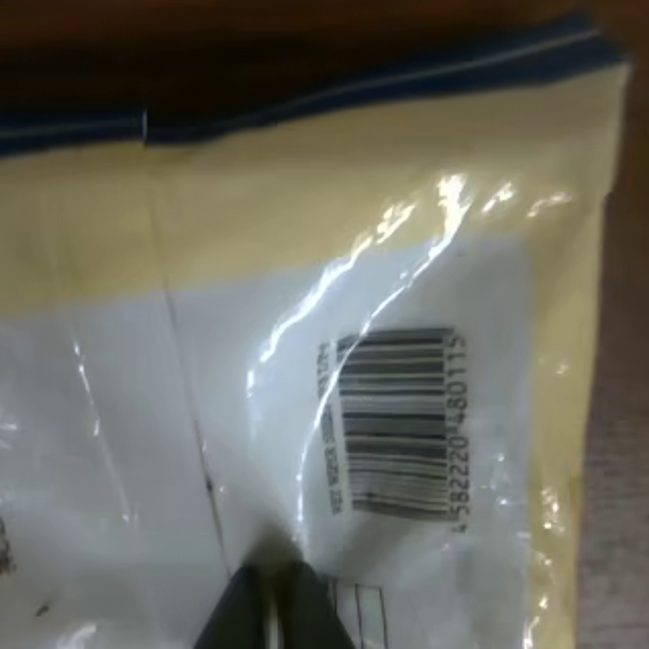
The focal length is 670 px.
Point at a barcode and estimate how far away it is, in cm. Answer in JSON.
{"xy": [403, 366], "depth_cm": 9.9}
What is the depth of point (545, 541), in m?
0.111
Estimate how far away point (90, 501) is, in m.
0.104
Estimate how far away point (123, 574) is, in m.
0.107
